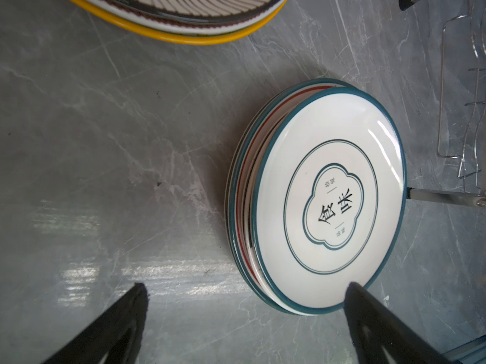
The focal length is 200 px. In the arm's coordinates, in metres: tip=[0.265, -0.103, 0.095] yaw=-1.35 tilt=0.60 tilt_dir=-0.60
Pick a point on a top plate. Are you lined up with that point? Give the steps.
Top plate: at (330, 182)
Going straight down, the gripper lands at: (204, 237)
Error right in the picture ≈ 0.108 m
Error up in the picture ≈ 0.040 m
Picture right, in the arm's axes = (cos(yaw), sin(yaw)) = (cos(-1.35), sin(-1.35)) = (0.219, -0.976)
Picture up, in the arm's axes = (-sin(yaw), cos(yaw)) = (0.976, 0.219)
Move = error right × picture right + error up × picture up = 0.108 × (0.219, -0.976) + 0.040 × (0.976, 0.219) = (0.063, -0.097) m
New position = tip + move = (0.265, -0.103) + (0.063, -0.097) = (0.328, -0.200) m
Length of the move = √(0.063² + (-0.097)²) = 0.116 m
Lined up (within 0.02 m)? 0.116 ≥ 0.02, so no
